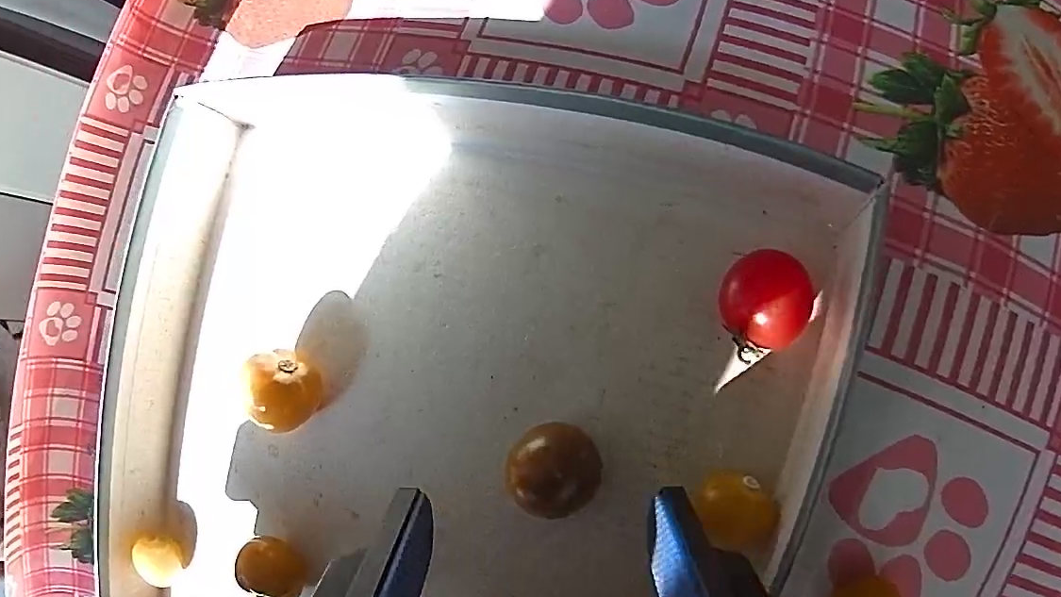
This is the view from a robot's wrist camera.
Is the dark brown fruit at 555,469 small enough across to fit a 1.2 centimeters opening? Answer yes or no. No.
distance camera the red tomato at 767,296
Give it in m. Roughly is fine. 0.12
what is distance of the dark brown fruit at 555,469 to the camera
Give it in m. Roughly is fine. 0.13
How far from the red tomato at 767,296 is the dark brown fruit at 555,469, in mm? 60
